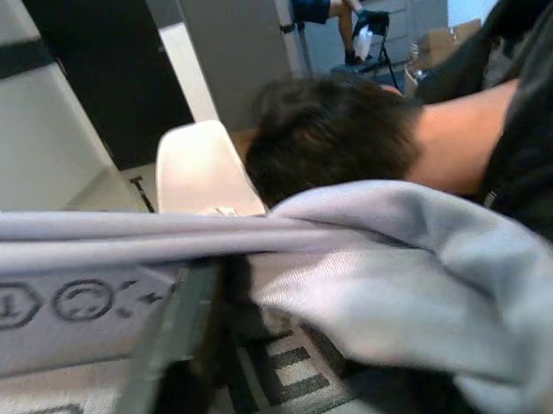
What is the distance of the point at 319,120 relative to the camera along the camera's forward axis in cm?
35.4

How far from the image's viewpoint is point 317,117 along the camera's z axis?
1.166 ft

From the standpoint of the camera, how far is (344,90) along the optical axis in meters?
0.361

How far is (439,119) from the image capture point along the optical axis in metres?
0.346

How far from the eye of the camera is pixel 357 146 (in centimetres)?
34.9

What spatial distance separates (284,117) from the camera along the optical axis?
0.369 metres

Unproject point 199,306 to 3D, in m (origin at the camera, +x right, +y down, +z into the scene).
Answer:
(-0.016, 0.021, 0.075)

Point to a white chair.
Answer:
(202, 167)

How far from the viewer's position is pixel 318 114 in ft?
1.167

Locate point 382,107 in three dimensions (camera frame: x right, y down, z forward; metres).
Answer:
(0.106, -0.100, 0.354)

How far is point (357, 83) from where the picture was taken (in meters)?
0.367
